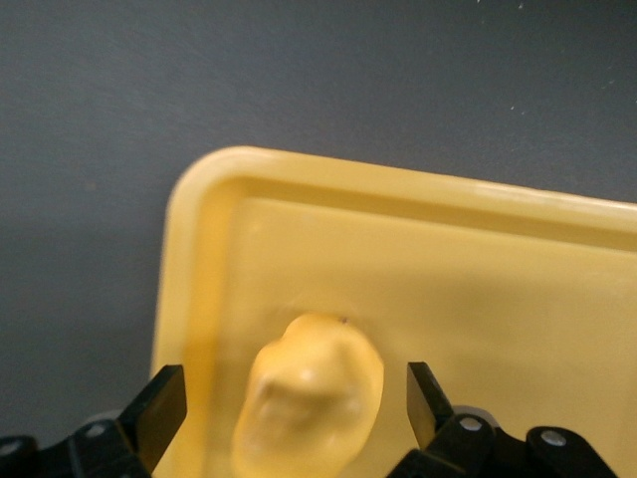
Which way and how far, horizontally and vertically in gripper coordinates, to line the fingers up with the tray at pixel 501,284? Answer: right by 0.113 m, up by 0.034 m
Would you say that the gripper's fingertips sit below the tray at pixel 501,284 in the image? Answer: yes
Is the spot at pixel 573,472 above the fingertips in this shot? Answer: no
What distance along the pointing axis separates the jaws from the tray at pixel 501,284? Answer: ~0.060 m
